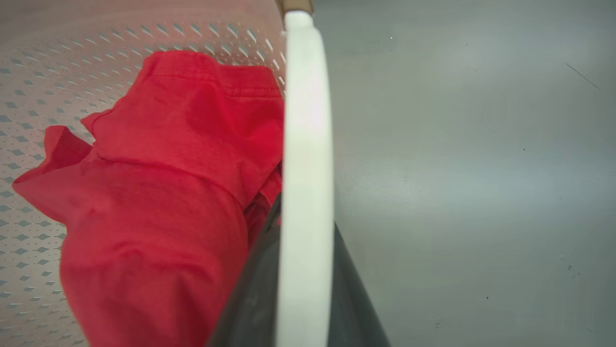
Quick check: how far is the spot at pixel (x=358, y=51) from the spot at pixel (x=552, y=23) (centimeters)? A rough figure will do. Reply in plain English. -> 27 cm or so.
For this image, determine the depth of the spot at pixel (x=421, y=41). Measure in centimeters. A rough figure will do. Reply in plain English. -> Estimated at 34 cm.
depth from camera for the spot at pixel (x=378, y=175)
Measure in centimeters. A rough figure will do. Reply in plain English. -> It's roughly 34 cm from the lens.
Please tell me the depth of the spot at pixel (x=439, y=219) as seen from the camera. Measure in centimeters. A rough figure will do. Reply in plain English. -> Estimated at 31 cm.
